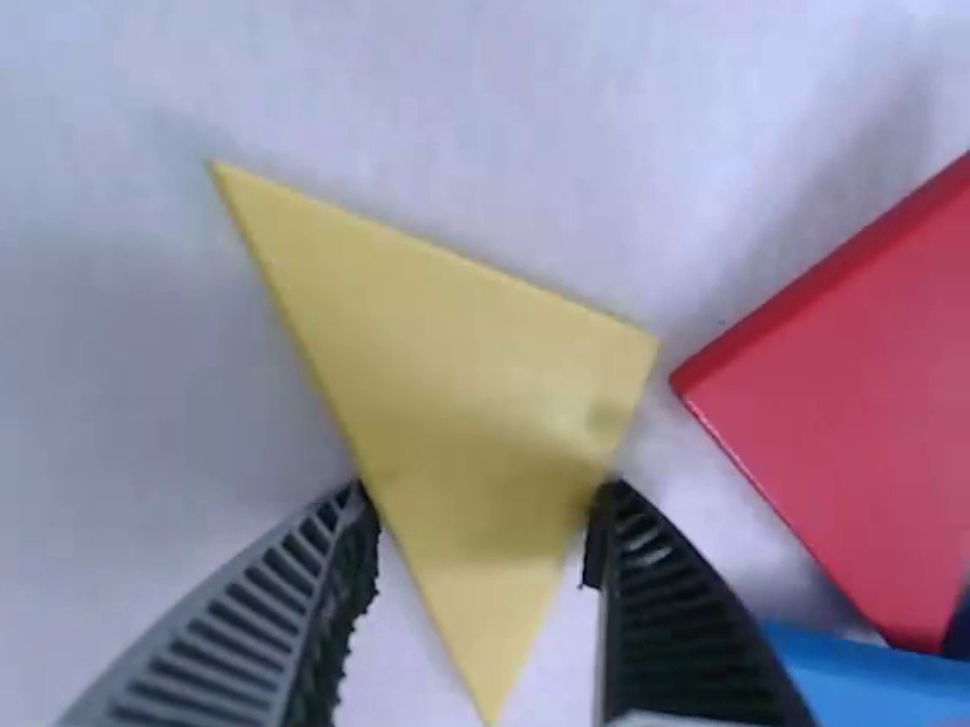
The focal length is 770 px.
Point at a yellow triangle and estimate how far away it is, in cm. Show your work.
Position in the image: (444, 420)
Opposite edges: (350, 446), (612, 316)
Size in pixels = √((612 − 350)² + (446 − 316)²) = 292 px
Real size ≈ 4.4 cm
Depth = focal length × real size / size in pixels = 770 × 4.4 / 292 = 11.6 cm
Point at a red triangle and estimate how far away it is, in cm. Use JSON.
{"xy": [851, 420], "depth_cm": 11.4}
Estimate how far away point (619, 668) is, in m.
0.086
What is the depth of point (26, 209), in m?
0.106
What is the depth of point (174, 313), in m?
0.110
